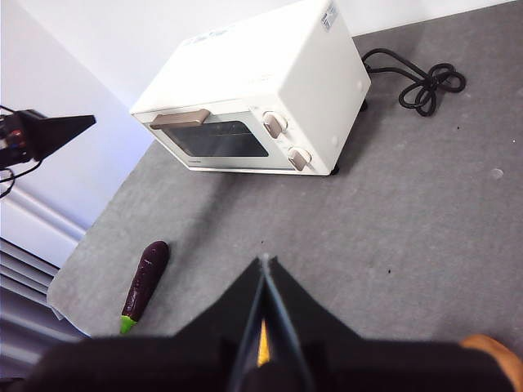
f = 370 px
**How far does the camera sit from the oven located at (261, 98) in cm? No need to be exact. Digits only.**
46

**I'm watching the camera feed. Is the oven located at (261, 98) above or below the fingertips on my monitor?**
above

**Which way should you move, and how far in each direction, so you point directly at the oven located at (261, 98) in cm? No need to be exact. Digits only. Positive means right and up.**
-1, 2

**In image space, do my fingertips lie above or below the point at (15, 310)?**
above

